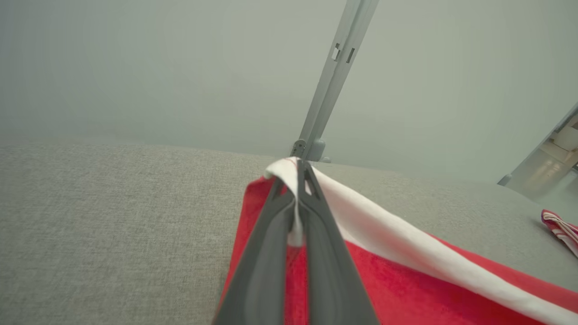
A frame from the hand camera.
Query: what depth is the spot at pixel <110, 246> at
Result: Looks like 13.1 cm.
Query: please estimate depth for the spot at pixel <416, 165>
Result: Estimated at 76.0 cm.
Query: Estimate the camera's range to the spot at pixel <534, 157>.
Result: Somewhere near 84.6 cm.
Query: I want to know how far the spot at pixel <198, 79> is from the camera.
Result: It's 44.4 cm away.
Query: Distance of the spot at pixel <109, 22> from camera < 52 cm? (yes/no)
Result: yes
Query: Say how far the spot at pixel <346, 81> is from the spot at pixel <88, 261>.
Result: I get 53.6 cm.
